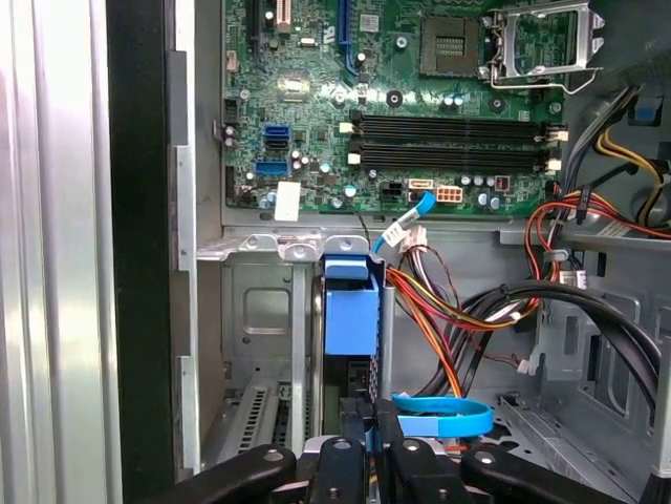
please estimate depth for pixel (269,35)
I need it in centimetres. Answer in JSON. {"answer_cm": 28.7}
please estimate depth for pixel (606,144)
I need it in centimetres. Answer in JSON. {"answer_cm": 27.9}
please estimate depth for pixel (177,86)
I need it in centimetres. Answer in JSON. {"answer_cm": 14.3}
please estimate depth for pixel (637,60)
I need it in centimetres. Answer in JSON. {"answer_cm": 24.6}
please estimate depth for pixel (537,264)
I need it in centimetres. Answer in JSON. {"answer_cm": 30.7}
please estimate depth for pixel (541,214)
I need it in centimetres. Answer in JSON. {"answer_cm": 29.3}
